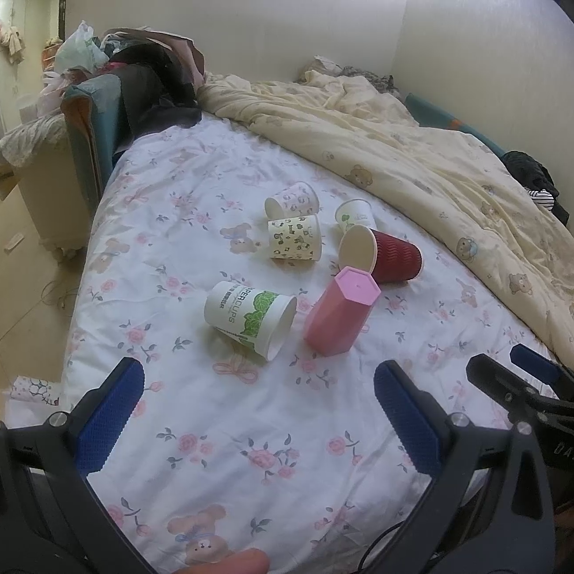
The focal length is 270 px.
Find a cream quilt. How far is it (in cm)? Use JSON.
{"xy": [441, 178], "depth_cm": 59.5}
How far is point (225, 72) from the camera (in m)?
1.175
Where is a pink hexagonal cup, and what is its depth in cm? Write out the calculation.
Position in the image: (336, 319)
Opposite edges: (320, 297), (362, 325)
Size in pixels = √((362 − 320)² + (325 − 297)²) = 50 px
True size ≈ 5.4 cm
Depth = focal length × true size ÷ size in pixels = 270 × 5.4 ÷ 50 = 29.2 cm
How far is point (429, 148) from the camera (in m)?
0.716
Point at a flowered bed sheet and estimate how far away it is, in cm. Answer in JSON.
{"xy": [284, 457], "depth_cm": 21.8}
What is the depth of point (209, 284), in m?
0.344
